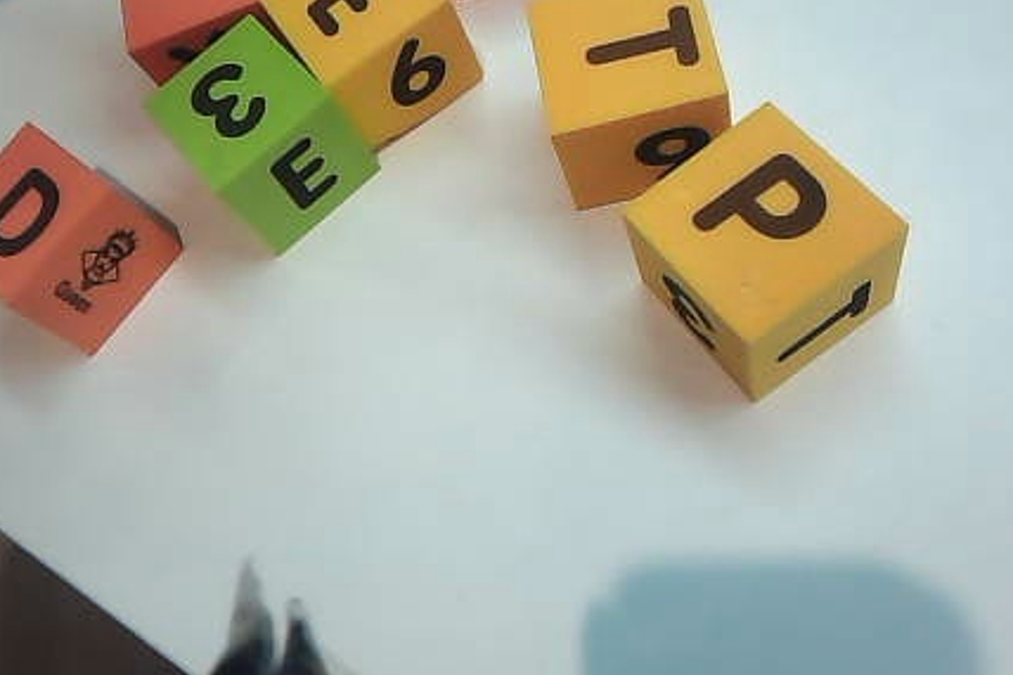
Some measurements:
Taking x as the pixel column, increasing rightward, which object would argmin over x return: the green block located at [254, 121] or the red-orange block located at [43, 228]? Answer: the red-orange block
If air were blown at the red-orange block located at [43, 228] from the outside inward toward the photo's middle, which way would the red-orange block located at [43, 228] be pushed, right or left? Answer: right
